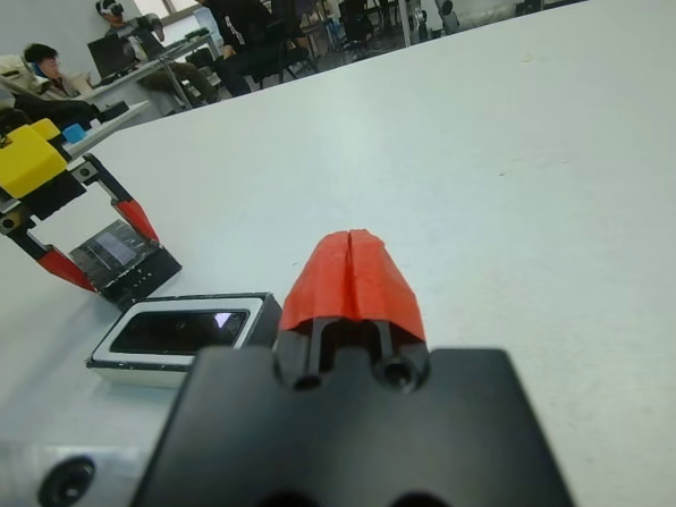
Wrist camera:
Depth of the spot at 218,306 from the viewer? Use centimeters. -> 18.3
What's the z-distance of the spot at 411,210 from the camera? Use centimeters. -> 22.7
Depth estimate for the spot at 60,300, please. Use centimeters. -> 29.8
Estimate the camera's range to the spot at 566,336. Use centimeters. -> 12.9
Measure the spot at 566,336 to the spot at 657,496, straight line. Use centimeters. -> 5.6
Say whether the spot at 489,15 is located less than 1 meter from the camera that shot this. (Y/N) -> N
